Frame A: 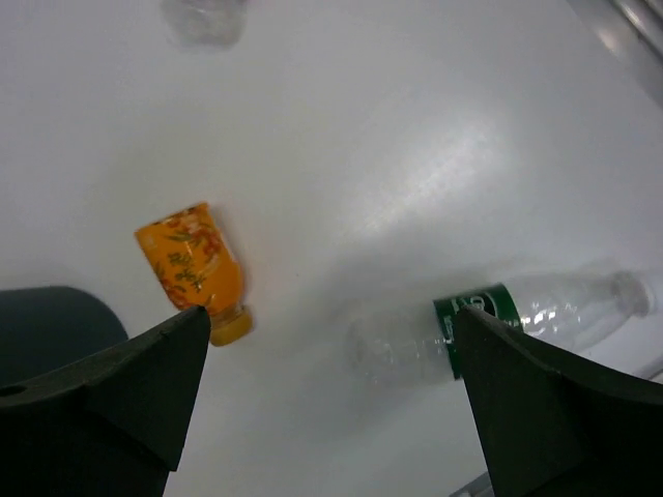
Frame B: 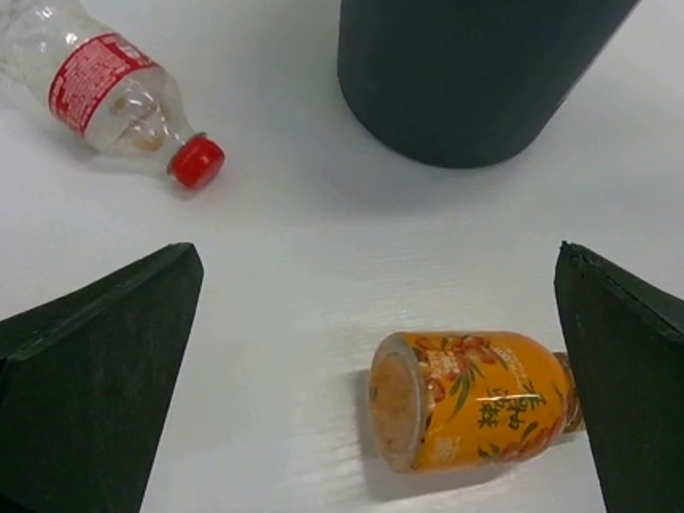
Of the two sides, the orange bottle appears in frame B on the right.
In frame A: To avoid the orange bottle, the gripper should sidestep right.
